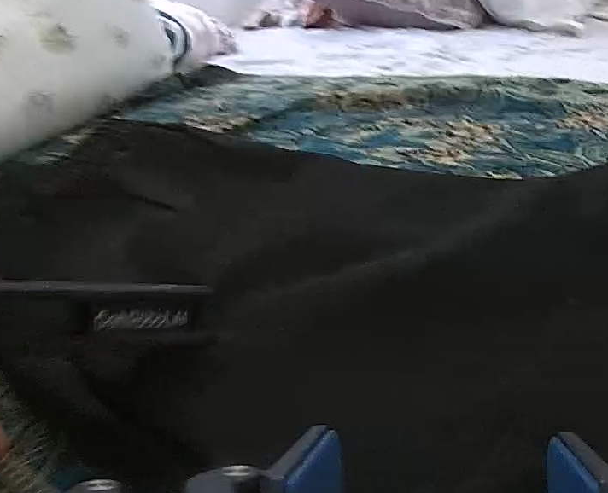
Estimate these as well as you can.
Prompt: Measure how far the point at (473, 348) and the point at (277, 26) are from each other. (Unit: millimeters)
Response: 1439 mm.

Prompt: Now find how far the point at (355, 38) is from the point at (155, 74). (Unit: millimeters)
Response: 391 mm.

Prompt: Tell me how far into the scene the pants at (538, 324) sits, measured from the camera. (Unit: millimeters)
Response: 223 mm.

